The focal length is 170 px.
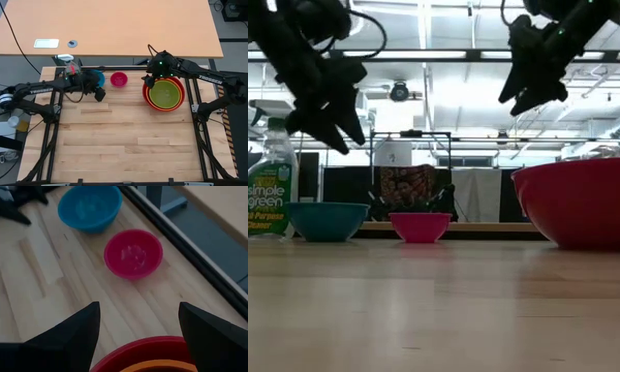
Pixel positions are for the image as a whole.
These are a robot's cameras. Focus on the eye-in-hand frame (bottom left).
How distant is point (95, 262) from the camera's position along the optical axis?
0.398 meters

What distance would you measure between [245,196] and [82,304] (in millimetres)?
438

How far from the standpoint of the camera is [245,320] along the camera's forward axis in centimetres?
30.8

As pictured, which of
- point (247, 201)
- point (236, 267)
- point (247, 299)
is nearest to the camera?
point (247, 299)

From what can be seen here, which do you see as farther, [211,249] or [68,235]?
[211,249]

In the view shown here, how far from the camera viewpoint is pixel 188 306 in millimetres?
97

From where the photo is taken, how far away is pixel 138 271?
0.357 m

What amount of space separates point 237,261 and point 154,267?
1273 millimetres

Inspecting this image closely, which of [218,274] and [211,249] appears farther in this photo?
[211,249]

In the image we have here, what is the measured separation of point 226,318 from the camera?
313mm

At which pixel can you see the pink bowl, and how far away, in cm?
(133, 253), 37.7 cm

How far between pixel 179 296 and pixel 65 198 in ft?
1.163

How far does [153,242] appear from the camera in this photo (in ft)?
1.140

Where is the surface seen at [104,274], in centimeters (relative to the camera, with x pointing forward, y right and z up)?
(38.3, -4.5, 1.1)

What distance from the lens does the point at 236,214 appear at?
0.367 meters

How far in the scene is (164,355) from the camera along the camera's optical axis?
220 mm

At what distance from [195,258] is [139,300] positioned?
152 millimetres

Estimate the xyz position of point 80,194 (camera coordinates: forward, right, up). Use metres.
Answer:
(0.427, -0.110, 0.215)
